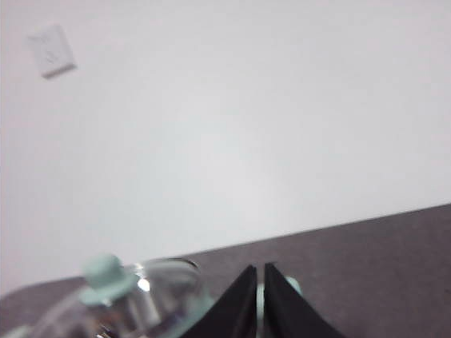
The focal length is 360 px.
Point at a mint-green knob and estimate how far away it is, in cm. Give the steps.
Location: (110, 283)
Edge pixels: (86, 265), (118, 297)
Size in the image = sqrt((118 - 86)^2 + (297 - 265)^2) = 45 px
True size ≈ 4.1 cm
Distance from the camera = focal length * true size / size in the image = 360 * 4.1 / 45 = 32.8 cm
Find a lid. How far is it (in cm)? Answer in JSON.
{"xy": [128, 305], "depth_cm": 32.0}
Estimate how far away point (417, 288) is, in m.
0.471
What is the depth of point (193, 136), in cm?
79.6
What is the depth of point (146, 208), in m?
0.867
